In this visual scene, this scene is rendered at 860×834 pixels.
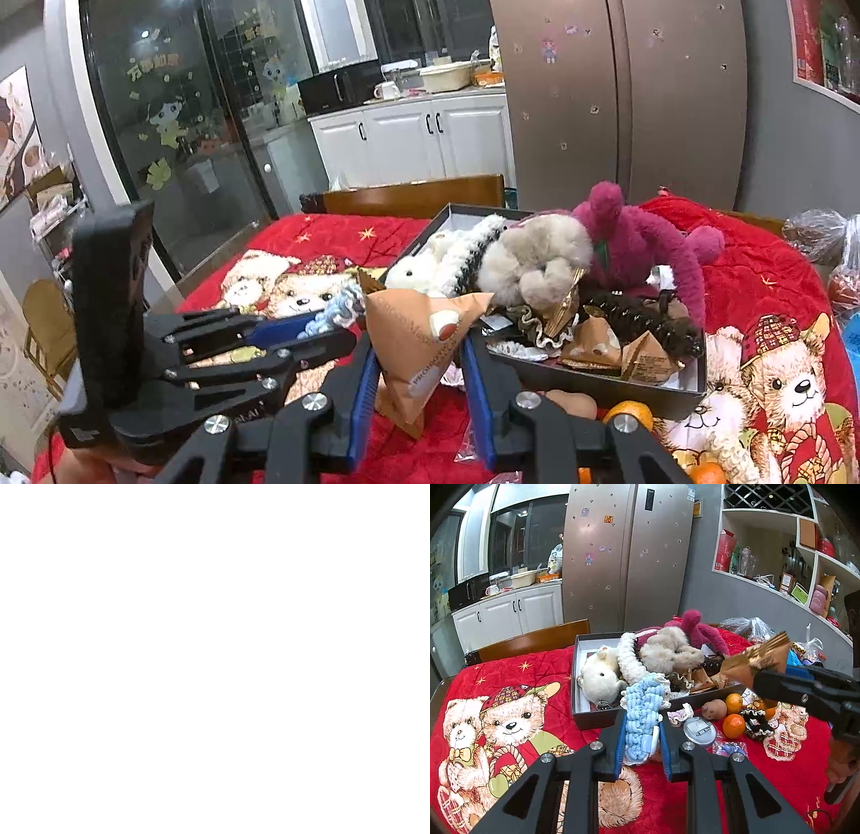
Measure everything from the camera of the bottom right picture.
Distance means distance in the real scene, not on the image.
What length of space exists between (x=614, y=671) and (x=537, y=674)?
17.4 cm

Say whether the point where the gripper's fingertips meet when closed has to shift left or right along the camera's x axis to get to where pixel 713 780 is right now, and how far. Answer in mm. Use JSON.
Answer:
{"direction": "right", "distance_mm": 31}

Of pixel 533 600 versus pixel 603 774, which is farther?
pixel 533 600

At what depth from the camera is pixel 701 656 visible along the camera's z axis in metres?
0.23

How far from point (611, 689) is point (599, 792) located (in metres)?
0.13

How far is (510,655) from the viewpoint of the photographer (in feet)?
1.34

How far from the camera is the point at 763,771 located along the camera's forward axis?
6.40 inches

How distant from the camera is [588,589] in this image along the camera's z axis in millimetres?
959

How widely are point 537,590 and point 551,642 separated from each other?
108.8 centimetres

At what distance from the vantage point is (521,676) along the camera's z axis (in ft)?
0.89

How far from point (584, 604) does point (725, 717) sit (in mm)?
1071

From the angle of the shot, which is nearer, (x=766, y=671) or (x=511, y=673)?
(x=766, y=671)

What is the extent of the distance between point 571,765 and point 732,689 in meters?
0.27

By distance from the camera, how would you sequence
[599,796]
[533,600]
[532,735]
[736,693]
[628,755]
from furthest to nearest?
1. [533,600]
2. [736,693]
3. [532,735]
4. [599,796]
5. [628,755]

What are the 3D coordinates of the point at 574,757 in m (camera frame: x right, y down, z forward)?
(-0.033, 0.043, 0.069)

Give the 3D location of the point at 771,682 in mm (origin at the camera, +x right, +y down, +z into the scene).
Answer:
(84, 8, 83)

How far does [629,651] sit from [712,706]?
5.98 inches

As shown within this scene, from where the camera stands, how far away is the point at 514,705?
217mm

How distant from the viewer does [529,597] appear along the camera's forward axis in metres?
1.12

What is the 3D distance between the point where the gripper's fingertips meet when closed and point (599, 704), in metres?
0.10

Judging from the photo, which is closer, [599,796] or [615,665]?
[599,796]

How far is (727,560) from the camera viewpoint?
802mm

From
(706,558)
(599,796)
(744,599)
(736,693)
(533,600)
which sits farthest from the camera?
(533,600)

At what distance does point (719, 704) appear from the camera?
0.23 metres

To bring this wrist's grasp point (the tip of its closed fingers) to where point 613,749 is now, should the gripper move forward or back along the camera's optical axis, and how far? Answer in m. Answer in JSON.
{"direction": "back", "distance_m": 0.052}

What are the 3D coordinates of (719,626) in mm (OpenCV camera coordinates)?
(346, -192, 662)

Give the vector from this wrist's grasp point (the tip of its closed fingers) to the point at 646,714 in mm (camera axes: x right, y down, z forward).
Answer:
(4, -5, -23)
